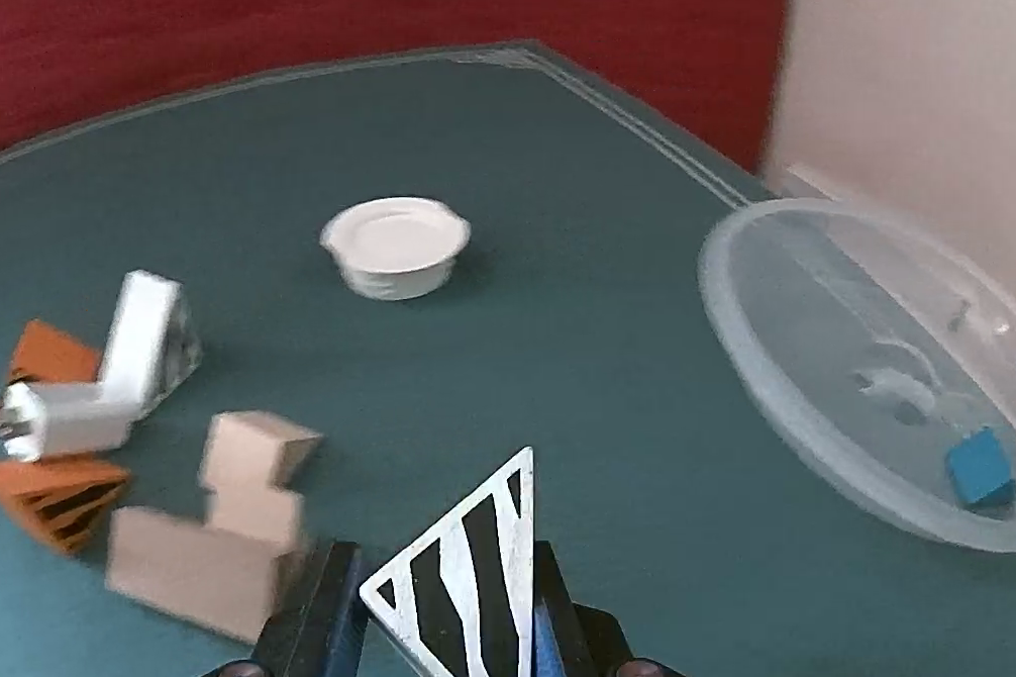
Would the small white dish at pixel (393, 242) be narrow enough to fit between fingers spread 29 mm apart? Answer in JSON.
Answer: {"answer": false}
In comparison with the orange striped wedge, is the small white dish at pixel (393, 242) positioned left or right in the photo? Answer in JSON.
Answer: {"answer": "right"}
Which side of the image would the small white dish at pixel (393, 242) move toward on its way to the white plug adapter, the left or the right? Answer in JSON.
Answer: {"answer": "left"}
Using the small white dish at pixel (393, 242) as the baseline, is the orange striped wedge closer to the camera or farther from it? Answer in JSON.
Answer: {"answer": "closer"}
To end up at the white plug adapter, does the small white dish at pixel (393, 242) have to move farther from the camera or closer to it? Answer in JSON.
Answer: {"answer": "closer"}
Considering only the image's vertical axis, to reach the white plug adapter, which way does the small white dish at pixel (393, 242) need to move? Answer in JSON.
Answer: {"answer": "down"}
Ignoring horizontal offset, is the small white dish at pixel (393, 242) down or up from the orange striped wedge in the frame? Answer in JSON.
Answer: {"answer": "up"}
